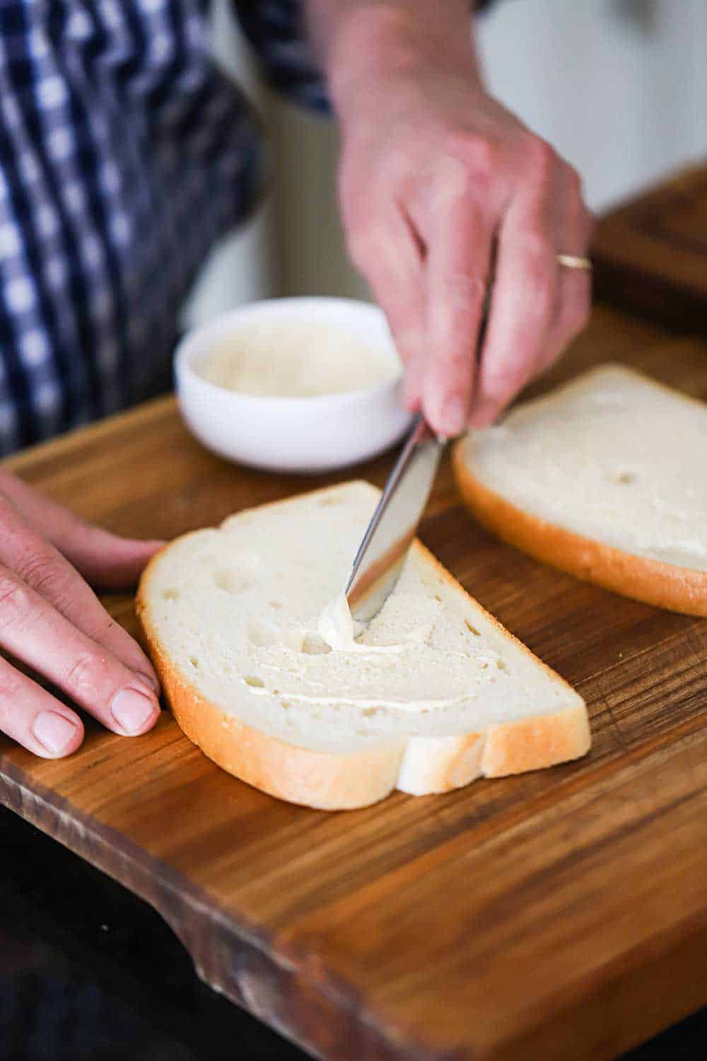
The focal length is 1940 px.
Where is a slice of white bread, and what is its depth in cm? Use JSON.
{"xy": [341, 698], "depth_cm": 52.7}
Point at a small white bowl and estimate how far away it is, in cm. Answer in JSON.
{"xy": [290, 417], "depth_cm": 62.2}
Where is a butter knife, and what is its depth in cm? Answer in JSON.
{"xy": [394, 521], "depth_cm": 58.1}
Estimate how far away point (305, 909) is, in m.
0.475
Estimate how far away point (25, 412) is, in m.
0.713
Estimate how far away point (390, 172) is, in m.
0.625
